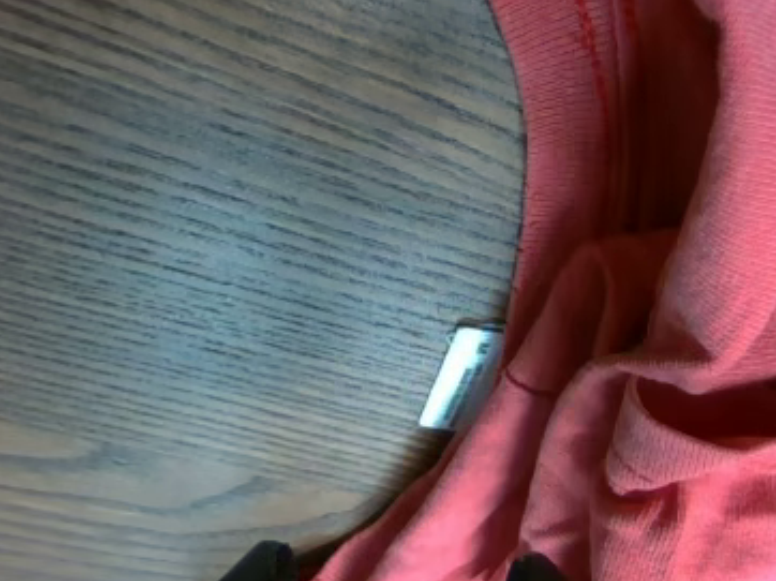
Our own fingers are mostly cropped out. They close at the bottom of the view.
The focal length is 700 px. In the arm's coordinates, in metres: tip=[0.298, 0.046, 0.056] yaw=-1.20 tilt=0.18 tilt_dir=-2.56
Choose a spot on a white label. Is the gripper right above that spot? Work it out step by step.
White label: at (468, 371)
Where the gripper would land: (390, 305)
Gap right in the image ≈ 0.018 m
Gap up in the image ≈ -0.019 m
Image right, in the arm's axes = (cos(yaw), sin(yaw)) = (cos(-1.20), sin(-1.20)) = (0.362, -0.932)
Image up, in the arm's axes = (-sin(yaw), cos(yaw)) = (0.932, 0.362)
Move = gap right × image right + gap up × image up = 0.018 × (0.362, -0.932) + (-0.019) × (0.932, 0.362) = (-0.011, -0.024) m
New position = tip + move = (0.298, 0.046) + (-0.011, -0.024) = (0.287, 0.022) m
Distance to move = √((-0.011)² + (-0.024)²) = 0.026 m
Lined up (within 0.02 m)? 0.026 ≥ 0.02, so no
